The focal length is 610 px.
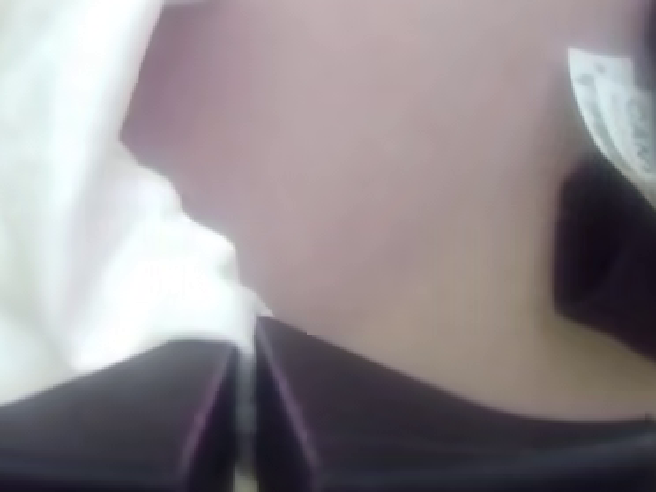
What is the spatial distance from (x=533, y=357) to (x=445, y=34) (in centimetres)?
7.8

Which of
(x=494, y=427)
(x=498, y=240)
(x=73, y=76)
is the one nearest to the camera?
(x=494, y=427)

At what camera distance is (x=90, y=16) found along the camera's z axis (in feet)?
0.339

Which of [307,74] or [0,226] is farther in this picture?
[307,74]

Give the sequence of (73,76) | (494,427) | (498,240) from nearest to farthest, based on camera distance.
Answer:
(494,427), (73,76), (498,240)

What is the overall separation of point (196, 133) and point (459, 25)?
6.9cm

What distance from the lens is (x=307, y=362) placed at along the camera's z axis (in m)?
0.076

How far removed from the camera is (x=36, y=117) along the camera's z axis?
106 millimetres

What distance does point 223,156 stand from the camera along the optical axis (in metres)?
0.147

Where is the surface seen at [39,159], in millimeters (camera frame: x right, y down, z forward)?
(-55, -16, 105)

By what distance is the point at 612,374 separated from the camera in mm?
136

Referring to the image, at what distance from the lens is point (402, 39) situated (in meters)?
0.128

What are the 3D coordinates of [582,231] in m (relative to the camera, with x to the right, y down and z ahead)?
(0.054, -0.002, 0.119)

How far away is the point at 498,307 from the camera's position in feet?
0.457

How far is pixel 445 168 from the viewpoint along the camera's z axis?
0.134 metres

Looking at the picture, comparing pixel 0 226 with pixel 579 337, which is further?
pixel 579 337

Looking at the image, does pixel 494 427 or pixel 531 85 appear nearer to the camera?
pixel 494 427

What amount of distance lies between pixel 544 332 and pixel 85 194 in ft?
0.348

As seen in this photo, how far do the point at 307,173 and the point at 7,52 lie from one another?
7.3 cm

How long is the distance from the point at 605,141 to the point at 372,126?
0.054 metres

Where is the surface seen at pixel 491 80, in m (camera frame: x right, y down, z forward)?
(0.036, -0.035, 0.125)

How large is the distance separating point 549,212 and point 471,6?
0.048 m

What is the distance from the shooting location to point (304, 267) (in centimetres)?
15.0
